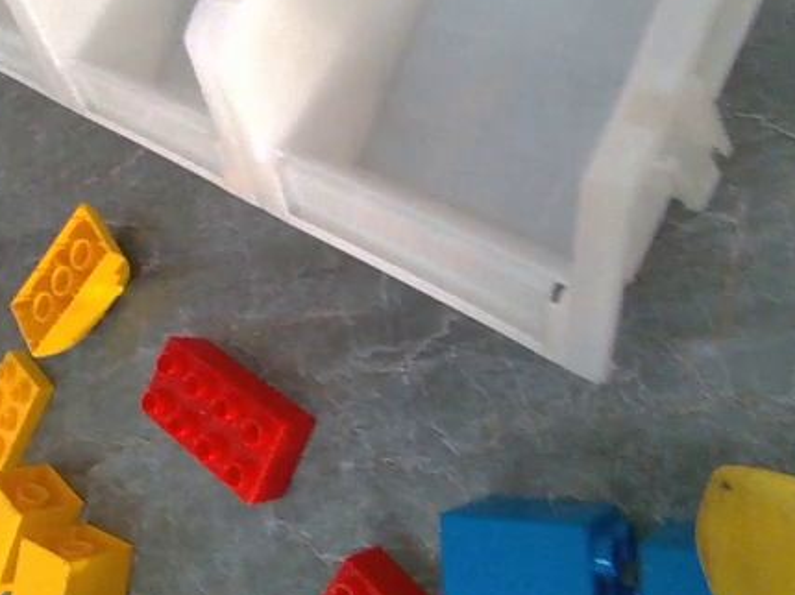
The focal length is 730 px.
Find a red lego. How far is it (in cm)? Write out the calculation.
Location: (226, 416)
Opposite edges: (156, 369), (293, 470)
Apparent span = sqrt((293 - 156)^2 + (470 - 369)^2) = 170 px
True span: about 6.3 cm
Distance = focal length * true span / apparent span = 730 * 6.3 / 170 = 27.1 cm
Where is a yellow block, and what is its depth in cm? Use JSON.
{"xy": [71, 291], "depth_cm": 30.6}
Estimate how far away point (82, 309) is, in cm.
30.8
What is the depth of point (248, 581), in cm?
26.0
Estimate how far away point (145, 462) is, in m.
0.298
